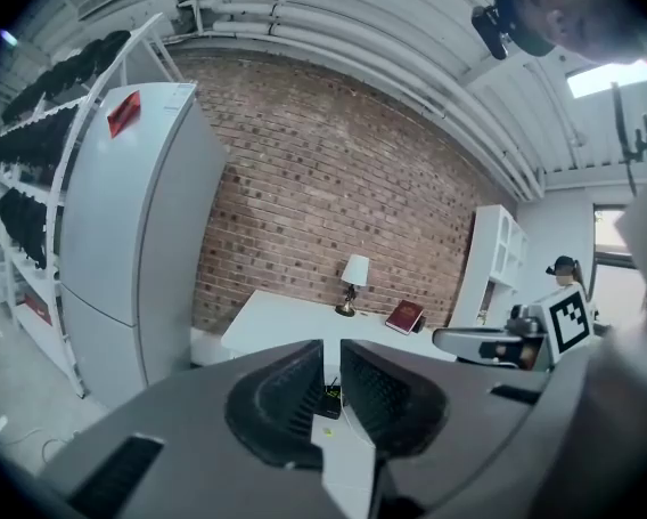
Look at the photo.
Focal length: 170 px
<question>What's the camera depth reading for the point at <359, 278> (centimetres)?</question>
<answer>99.2 centimeters</answer>
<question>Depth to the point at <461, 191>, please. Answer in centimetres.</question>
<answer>129.4 centimeters</answer>
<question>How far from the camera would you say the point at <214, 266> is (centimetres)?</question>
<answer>97.9 centimeters</answer>
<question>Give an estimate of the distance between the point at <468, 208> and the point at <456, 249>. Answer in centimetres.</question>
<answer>45.6 centimeters</answer>
